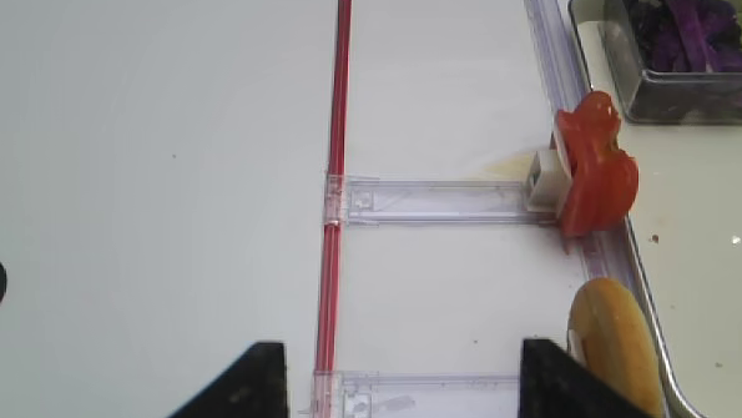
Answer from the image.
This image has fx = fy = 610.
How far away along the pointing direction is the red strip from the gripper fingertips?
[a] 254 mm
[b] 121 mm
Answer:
a
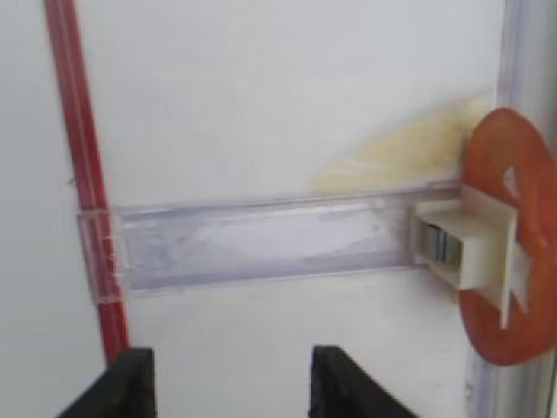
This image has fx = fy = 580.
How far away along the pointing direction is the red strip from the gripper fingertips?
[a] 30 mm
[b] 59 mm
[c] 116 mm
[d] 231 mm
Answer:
c
